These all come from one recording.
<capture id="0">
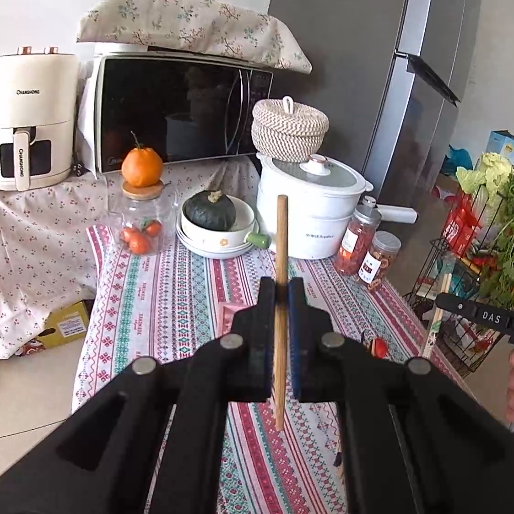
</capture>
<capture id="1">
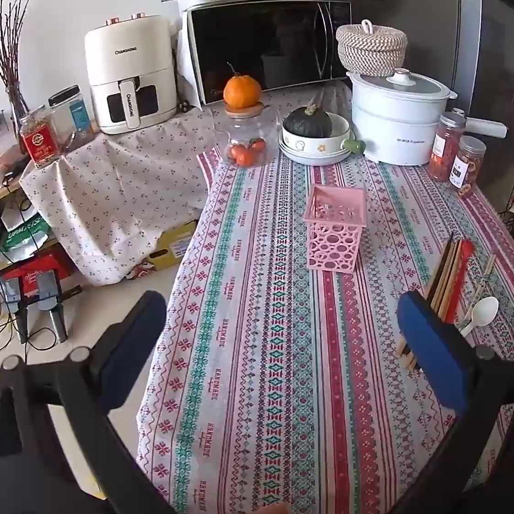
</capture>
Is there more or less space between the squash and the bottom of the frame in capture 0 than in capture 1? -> Less
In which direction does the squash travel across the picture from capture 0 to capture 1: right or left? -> Right
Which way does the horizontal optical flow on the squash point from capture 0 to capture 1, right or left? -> Right
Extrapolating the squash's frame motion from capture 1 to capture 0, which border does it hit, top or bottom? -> Bottom
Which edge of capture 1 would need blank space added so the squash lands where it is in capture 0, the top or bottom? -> Top
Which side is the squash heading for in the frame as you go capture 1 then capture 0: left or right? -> Left
